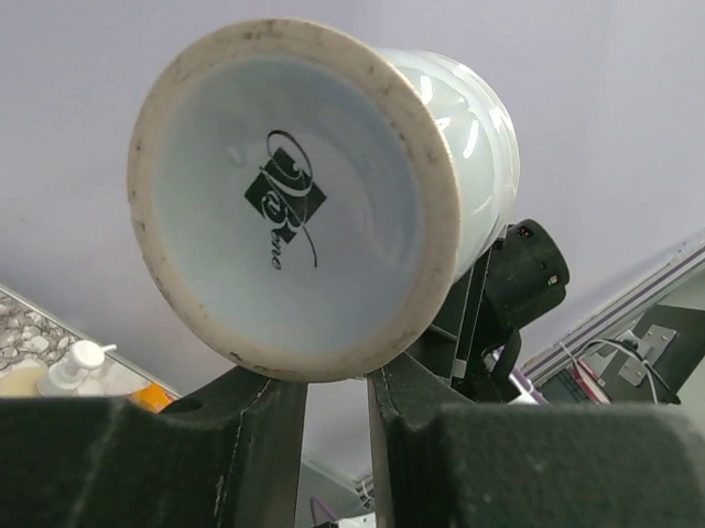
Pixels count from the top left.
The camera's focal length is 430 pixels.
The mug at (322, 178) closer than 20 cm to the fingertips?
A) No
B) Yes
B
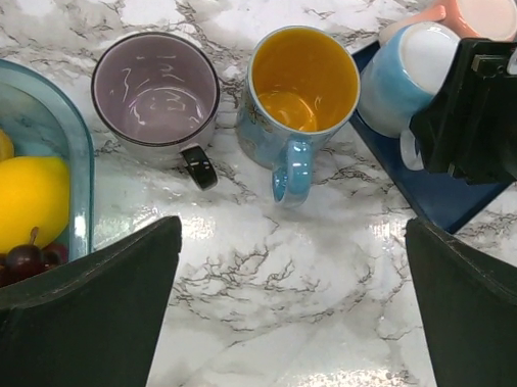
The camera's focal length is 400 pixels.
The pink mug at (477, 8) closer than 20 cm to the fingertips?
A) No
B) Yes
A
